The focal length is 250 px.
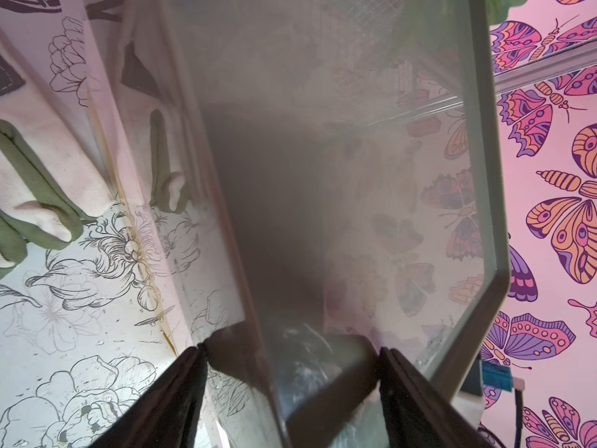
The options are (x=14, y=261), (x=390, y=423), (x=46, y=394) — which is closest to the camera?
(x=390, y=423)

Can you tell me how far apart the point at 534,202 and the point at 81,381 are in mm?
819

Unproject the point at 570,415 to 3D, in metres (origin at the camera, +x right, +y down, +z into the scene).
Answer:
(0.571, 0.376, 0.546)

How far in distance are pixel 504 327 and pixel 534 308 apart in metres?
0.080

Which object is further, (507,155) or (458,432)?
(507,155)

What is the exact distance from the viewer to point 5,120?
16.7cm

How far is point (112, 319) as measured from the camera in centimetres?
21.1

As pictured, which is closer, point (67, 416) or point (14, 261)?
point (14, 261)

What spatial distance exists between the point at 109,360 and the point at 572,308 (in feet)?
2.639

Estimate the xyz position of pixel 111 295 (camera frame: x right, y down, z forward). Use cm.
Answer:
(-15.9, 5.6, 21.0)

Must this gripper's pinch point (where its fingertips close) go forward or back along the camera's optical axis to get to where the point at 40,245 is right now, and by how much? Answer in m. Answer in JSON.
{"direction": "forward", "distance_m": 0.080}

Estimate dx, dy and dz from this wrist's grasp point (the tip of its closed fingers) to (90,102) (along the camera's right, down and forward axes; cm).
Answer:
(-16.6, -14.1, 10.2)

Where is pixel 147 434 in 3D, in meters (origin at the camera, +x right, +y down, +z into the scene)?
(-0.035, 0.045, 0.058)

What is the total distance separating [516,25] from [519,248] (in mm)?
433

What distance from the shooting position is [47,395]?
7.37 inches

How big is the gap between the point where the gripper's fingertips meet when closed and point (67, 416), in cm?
22.3

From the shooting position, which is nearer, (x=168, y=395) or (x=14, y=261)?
(x=168, y=395)

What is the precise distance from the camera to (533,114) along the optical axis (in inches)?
22.64

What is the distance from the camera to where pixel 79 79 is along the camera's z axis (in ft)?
0.639

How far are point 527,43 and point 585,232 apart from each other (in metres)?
0.374

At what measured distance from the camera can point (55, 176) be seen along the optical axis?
0.179 m

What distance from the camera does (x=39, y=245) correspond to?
0.183m

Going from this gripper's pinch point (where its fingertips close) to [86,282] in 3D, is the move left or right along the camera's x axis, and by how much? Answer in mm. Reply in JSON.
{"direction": "left", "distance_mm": 169}

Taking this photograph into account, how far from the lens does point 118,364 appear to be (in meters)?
0.214

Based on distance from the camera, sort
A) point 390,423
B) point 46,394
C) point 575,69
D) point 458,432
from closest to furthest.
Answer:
1. point 458,432
2. point 390,423
3. point 46,394
4. point 575,69

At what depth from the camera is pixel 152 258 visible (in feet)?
0.741

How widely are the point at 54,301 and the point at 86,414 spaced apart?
9.0 centimetres
